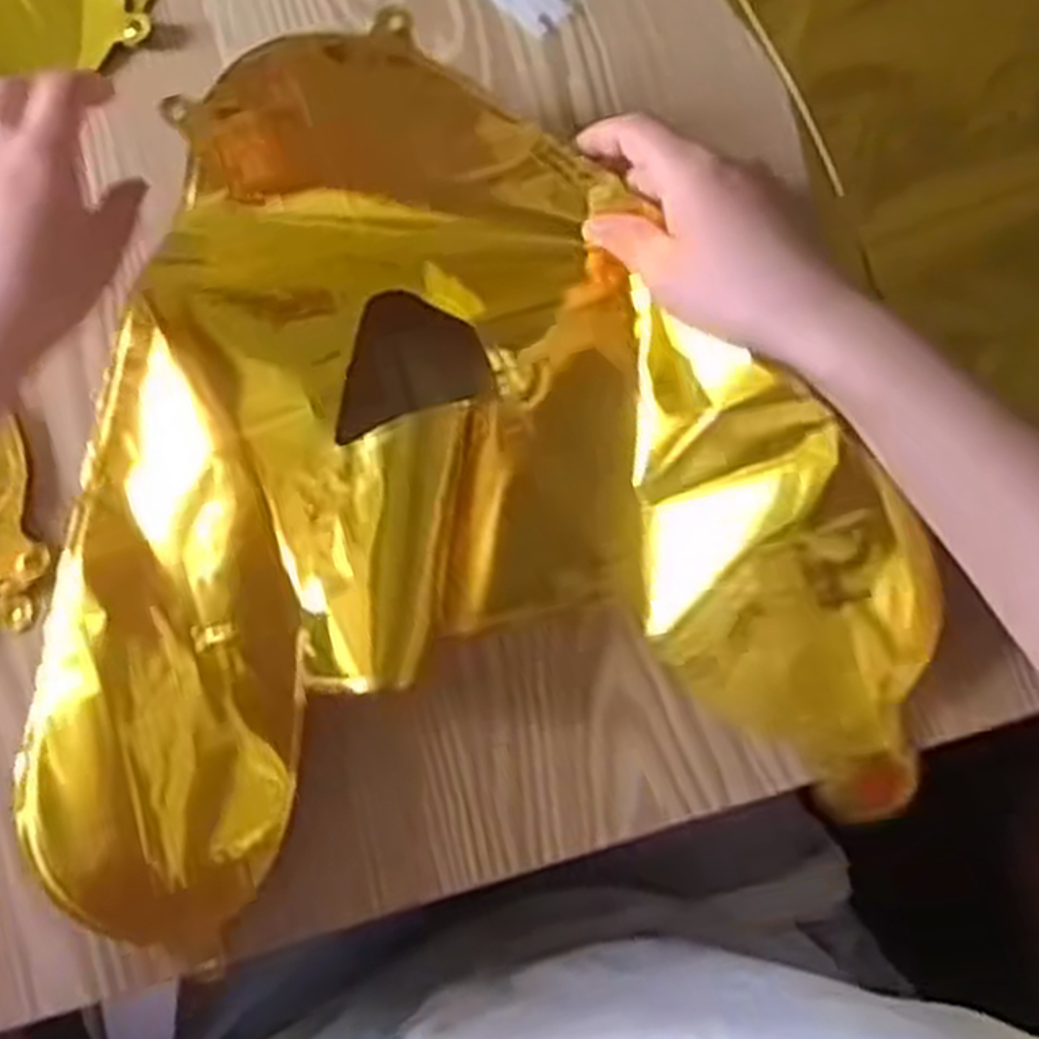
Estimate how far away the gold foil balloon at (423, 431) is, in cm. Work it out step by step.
Edge pixels: (219, 75), (219, 955)
Actual span ≈ 34.8 cm
Span in the image = 955 - 75 = 880 px
Focal length ≈ 1210 px
Distance from the camera = focal length * actual span / span in the image = 1210 * 34.8 / 880 = 47.9 cm
